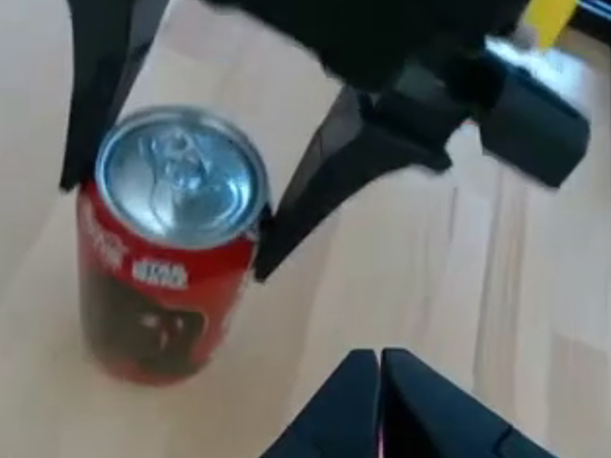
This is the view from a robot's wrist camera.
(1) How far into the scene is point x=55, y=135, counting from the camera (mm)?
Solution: about 339 mm
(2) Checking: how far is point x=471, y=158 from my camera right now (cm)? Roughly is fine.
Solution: about 42 cm
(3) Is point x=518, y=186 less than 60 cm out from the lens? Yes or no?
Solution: yes
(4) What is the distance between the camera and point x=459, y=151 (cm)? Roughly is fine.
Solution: about 42 cm
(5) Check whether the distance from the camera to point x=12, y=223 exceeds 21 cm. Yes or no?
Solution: yes
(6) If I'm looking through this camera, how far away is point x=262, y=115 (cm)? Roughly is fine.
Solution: about 39 cm
